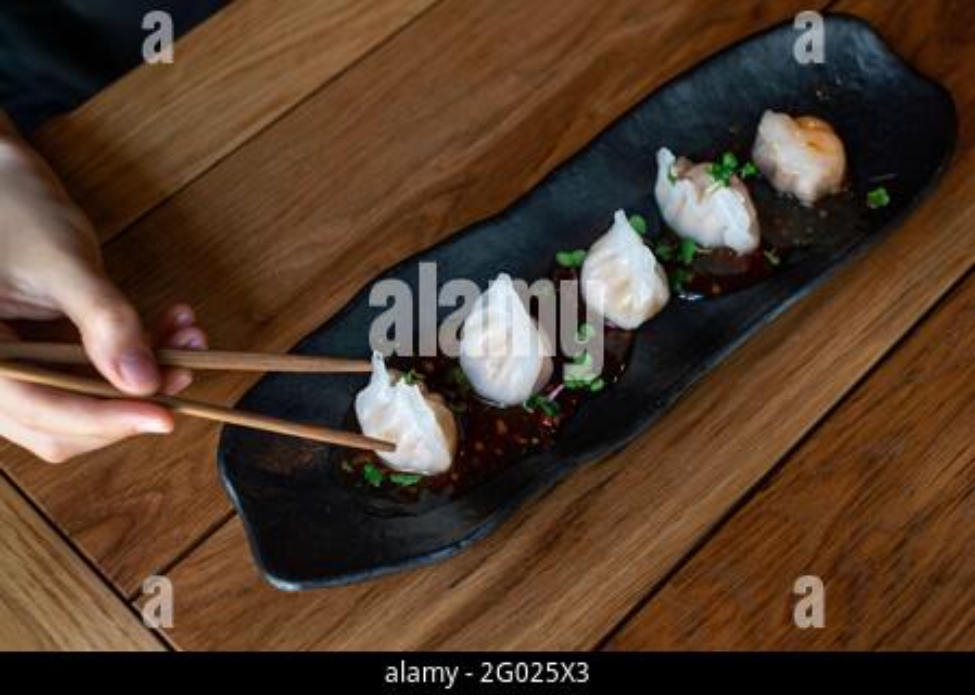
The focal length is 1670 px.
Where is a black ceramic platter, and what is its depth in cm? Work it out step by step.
Position in the image: (572, 218)
Edges: (252, 550), (910, 68)
Apparent span = √((910 − 252)² + (550 − 68)²) = 816 px
Real span ≈ 34.0 cm
Distance = focal length × real span ÷ apparent span = 1670 × 34.0 ÷ 816 = 69.6 cm
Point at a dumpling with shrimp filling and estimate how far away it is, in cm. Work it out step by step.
Position in the image: (504, 346)
Edges: (494, 281), (513, 405)
Apparent span = √((513 − 494)² + (405 − 281)²) = 125 px
Real span ≈ 4.9 cm
Distance = focal length × real span ÷ apparent span = 1670 × 4.9 ÷ 125 = 65.5 cm
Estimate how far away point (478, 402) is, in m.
0.664
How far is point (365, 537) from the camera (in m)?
0.623
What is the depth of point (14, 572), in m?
0.626
